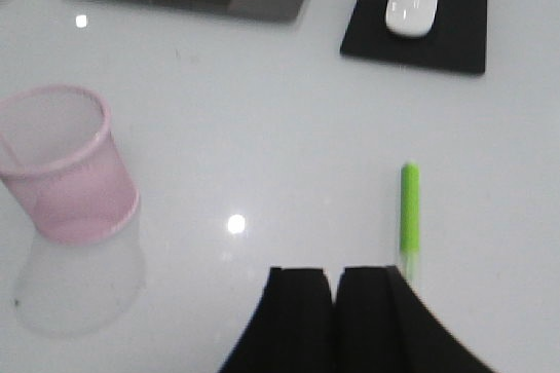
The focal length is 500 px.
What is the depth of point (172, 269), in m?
0.387
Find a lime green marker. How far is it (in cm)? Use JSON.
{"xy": [409, 209], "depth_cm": 42.1}
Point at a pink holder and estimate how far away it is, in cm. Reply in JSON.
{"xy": [63, 170], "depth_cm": 33.1}
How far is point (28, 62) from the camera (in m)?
0.533
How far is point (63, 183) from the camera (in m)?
0.341
